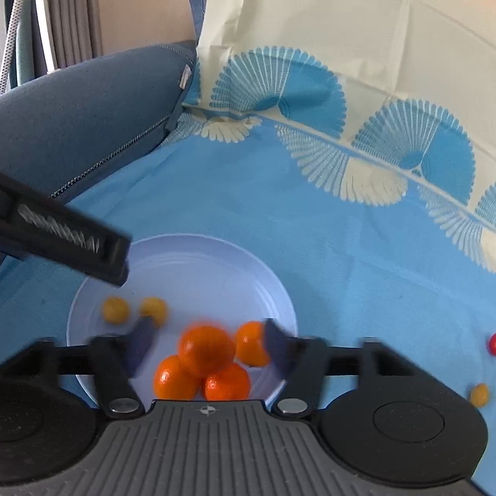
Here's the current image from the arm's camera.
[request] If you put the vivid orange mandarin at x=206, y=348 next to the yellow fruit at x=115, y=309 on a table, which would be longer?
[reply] the vivid orange mandarin
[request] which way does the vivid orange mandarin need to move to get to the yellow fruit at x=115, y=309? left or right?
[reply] left
